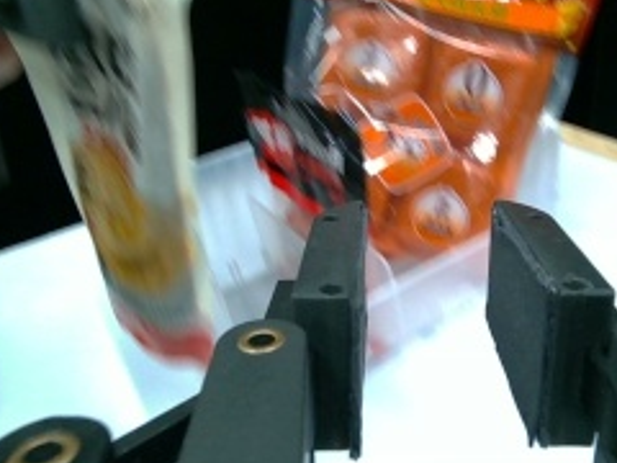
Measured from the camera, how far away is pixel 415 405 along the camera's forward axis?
0.939 feet

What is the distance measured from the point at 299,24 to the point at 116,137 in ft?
0.671

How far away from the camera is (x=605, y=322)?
70 mm

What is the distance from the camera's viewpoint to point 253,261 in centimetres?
40.1

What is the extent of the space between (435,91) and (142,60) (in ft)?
0.708

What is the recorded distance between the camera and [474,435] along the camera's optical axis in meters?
0.264

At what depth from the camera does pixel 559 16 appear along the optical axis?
0.321 meters

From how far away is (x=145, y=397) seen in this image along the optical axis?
0.327 m

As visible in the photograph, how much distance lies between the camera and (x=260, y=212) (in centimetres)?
38.4

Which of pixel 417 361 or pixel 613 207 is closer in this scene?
pixel 417 361

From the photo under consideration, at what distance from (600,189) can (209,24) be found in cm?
90.2

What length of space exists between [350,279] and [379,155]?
27.9cm

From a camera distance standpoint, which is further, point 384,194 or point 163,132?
point 384,194

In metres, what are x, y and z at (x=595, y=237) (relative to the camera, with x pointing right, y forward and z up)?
(0.204, 0.376, -0.005)

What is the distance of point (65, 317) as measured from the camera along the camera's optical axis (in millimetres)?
403

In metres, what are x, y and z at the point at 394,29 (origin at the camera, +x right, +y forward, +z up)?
(0.054, 0.341, 0.127)

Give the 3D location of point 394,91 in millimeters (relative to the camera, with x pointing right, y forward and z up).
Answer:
(55, 347, 89)

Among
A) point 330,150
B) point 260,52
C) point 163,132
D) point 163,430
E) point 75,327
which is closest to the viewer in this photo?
point 163,430

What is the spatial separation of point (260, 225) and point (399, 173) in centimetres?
10.5

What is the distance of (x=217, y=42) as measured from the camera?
1.147 metres

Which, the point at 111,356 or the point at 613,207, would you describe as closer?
the point at 111,356

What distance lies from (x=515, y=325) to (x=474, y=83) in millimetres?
279

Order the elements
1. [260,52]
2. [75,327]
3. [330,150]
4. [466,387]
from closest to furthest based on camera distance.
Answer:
[330,150]
[466,387]
[75,327]
[260,52]
